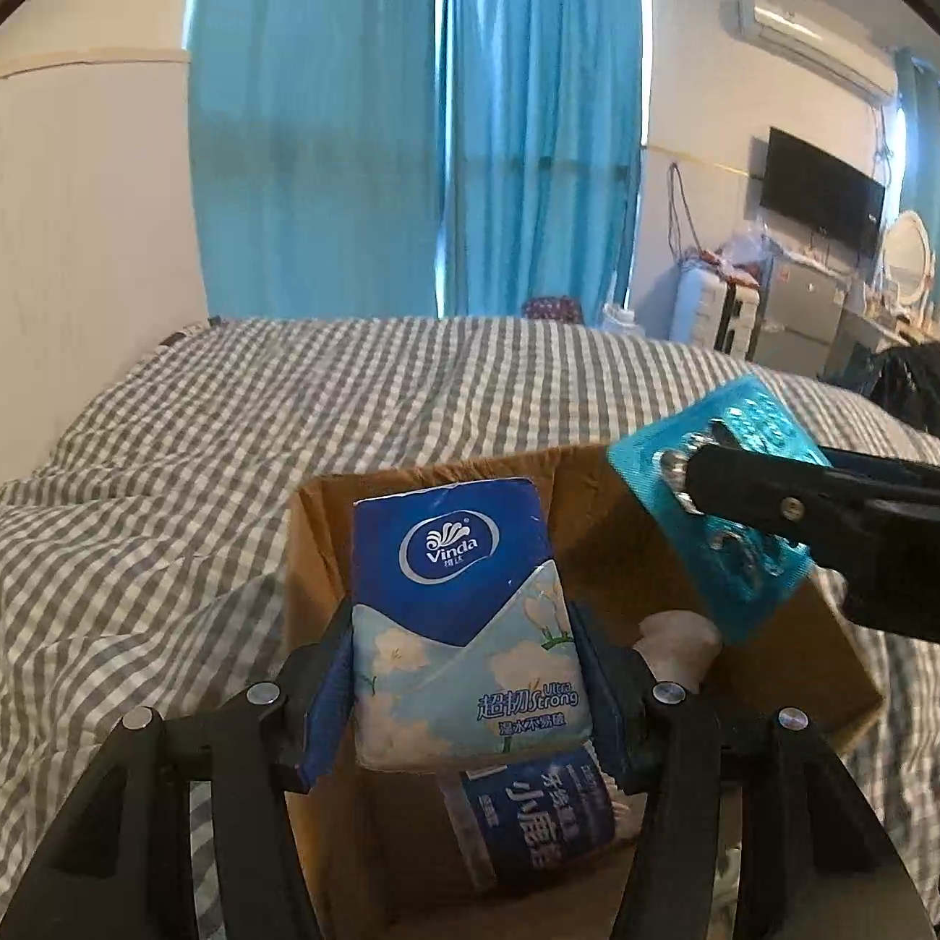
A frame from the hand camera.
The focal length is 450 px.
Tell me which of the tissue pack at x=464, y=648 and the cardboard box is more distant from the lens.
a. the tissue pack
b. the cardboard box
b
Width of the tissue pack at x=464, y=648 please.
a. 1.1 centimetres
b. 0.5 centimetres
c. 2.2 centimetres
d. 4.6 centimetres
d
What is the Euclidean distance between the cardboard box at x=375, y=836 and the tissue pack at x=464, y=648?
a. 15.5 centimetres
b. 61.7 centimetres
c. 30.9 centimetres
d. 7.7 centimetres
a
